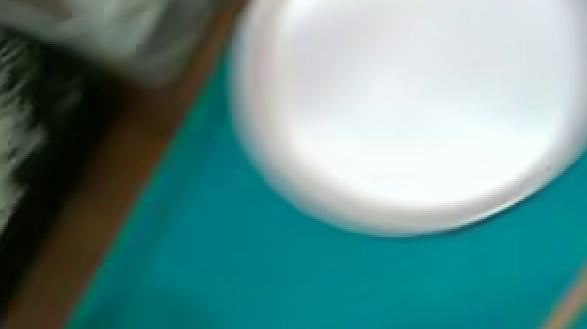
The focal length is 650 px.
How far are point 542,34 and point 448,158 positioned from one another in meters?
0.076

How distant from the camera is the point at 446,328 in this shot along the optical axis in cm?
29.6

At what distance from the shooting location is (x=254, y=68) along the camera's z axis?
34.9 cm

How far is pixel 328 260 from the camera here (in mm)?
322

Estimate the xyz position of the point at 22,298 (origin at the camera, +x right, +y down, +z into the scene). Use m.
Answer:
(-0.154, 0.076, 0.375)

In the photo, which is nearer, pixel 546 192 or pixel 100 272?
pixel 546 192

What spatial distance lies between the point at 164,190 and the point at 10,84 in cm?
14.9

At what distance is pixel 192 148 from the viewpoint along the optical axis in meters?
0.359

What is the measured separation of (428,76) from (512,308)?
0.389 ft

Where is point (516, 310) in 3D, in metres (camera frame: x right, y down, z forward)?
(0.097, 0.063, 0.289)

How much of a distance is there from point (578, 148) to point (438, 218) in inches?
2.81

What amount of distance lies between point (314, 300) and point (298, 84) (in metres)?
0.114

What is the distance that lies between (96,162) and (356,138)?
15.7cm

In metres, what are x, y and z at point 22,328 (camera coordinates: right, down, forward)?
(-0.152, 0.091, 0.370)

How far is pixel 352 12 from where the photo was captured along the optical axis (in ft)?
1.163

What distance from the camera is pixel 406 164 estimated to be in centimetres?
32.0

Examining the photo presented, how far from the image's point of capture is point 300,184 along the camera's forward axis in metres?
0.334

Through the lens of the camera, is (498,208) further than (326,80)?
No

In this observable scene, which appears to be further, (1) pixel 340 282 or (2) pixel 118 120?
(2) pixel 118 120

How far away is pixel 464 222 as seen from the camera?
0.296 meters

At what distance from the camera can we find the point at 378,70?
0.341 metres
